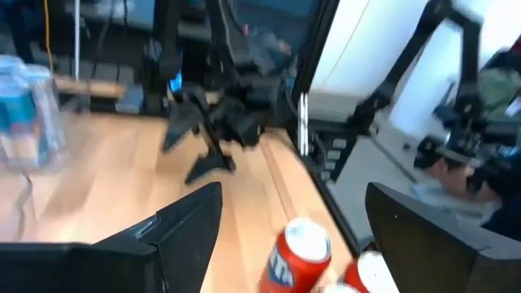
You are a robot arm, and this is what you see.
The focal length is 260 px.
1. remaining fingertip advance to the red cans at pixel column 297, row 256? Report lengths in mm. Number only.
127
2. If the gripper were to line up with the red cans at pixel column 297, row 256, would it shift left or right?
right
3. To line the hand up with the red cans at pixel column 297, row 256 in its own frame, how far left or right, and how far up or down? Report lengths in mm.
right 26; down 147
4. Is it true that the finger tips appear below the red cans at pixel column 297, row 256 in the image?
no
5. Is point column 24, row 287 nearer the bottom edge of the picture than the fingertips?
yes
